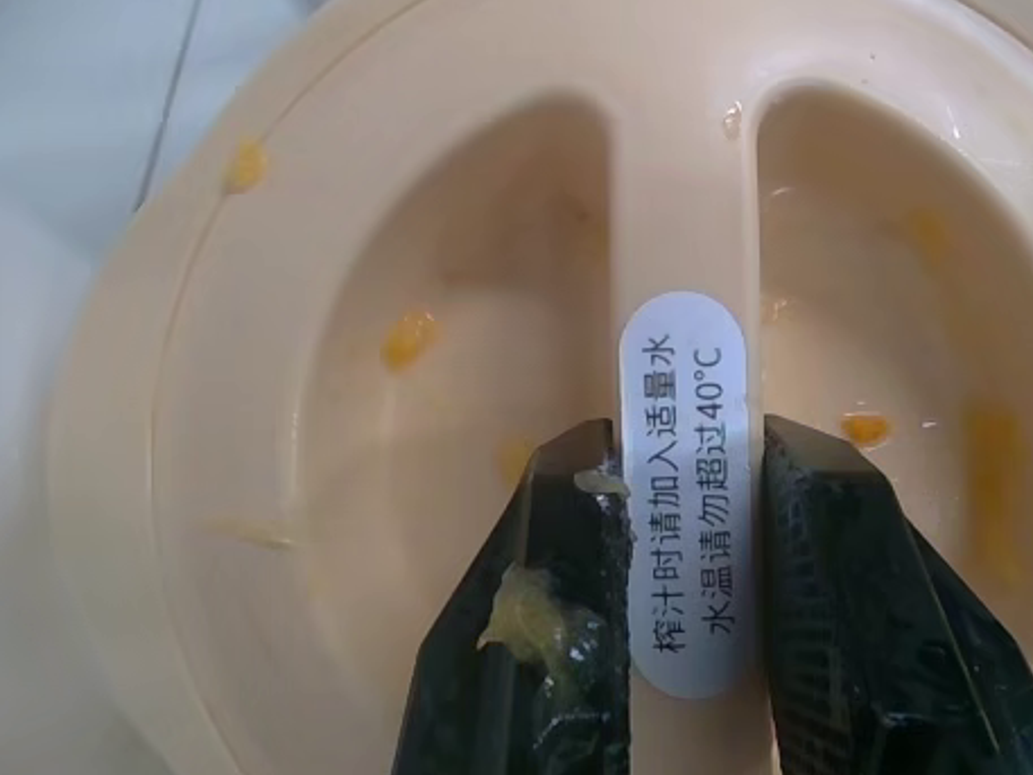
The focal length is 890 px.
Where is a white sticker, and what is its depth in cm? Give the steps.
Pixel: (688, 489)
Edges: (678, 292), (697, 698)
Size in pixels = sqrt((697 - 678)^2 + (698 - 292)^2) = 406 px
Real size ≈ 4.1 cm
Depth = focal length * real size / size in pixels = 890 * 4.1 / 406 = 9.0 cm
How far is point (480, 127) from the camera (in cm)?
10.3
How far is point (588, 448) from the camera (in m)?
0.09
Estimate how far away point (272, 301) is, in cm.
10.3
